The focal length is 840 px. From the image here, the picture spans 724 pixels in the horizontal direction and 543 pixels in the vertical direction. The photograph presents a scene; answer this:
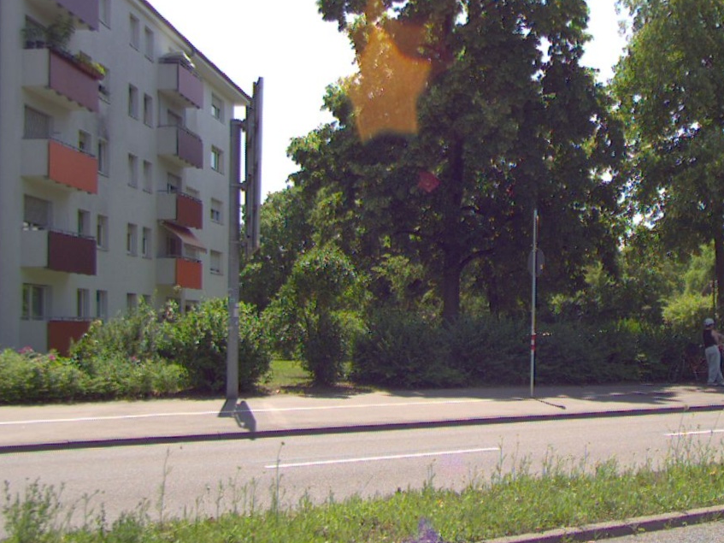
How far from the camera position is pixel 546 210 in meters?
25.2

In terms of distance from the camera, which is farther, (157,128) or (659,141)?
(157,128)

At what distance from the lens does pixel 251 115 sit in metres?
15.8

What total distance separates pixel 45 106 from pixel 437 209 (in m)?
13.6

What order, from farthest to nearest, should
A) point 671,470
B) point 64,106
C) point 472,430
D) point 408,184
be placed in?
point 64,106 > point 408,184 > point 472,430 > point 671,470

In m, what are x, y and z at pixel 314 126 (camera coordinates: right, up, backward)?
(-1.35, 4.16, -25.78)

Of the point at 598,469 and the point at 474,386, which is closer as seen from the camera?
the point at 598,469

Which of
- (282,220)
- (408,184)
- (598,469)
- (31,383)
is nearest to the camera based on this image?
(598,469)

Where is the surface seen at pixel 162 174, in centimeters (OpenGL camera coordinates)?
(-870, 407, -3844)

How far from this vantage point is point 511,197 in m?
27.2

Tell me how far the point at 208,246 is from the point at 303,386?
94.9 ft

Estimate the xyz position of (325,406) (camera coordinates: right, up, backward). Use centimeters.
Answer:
(-62, -227, -1475)

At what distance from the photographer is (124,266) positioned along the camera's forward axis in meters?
34.1

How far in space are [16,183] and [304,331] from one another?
504 inches

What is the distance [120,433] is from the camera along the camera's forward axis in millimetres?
11645

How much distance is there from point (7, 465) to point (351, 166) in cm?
1552

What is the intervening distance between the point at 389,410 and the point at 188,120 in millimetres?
31517

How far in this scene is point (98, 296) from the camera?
3235cm

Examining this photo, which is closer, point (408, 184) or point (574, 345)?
point (574, 345)

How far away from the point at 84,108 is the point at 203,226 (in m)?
14.0

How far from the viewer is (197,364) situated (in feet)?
57.8

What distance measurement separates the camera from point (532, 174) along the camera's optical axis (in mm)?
24746

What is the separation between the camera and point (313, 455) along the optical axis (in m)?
9.63
